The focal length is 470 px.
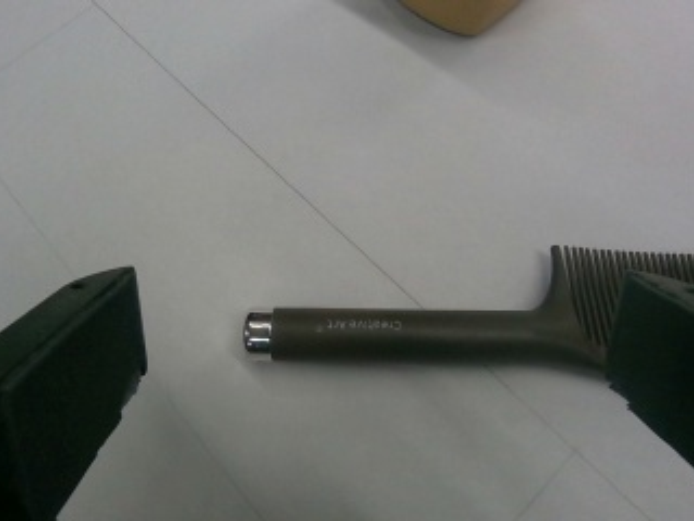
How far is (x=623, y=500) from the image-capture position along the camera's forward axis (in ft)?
0.515

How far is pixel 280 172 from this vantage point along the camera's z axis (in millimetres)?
205

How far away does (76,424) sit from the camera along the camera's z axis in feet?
0.222

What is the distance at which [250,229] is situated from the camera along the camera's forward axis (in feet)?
0.644

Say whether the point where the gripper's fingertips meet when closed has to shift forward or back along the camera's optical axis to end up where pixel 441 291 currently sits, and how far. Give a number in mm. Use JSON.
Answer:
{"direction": "forward", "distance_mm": 71}

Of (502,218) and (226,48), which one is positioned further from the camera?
(226,48)

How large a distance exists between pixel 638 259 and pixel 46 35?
29.8 centimetres

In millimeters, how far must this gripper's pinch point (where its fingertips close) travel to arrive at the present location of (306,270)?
79

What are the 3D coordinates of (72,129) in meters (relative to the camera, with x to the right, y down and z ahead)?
(-0.130, -0.062, 0.218)

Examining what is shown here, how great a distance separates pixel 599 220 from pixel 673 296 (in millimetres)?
121

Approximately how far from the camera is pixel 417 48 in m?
0.226

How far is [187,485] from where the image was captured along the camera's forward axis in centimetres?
16.3

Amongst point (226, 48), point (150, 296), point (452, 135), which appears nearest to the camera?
point (150, 296)

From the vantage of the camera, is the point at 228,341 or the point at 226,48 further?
the point at 226,48

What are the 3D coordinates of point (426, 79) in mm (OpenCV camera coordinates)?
(36, -84, 219)

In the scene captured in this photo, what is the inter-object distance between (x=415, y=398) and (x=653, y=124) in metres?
0.156

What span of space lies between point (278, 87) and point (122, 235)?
9.8cm

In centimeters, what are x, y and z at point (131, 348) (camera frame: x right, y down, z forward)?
(-3.9, 1.6, 8.3)

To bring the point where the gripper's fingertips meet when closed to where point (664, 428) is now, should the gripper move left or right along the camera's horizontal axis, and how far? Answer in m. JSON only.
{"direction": "right", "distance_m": 0.050}

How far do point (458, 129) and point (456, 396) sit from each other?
114 mm

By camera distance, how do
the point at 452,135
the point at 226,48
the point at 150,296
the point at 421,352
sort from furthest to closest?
1. the point at 226,48
2. the point at 452,135
3. the point at 150,296
4. the point at 421,352

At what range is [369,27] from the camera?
0.232 m

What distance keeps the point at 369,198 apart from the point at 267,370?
0.081 meters

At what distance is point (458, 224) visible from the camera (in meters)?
0.193

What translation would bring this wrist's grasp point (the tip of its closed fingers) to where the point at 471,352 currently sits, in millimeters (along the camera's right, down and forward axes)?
(38, 25, 50)

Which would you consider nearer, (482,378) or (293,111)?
(482,378)

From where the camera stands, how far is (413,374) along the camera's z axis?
0.173 meters
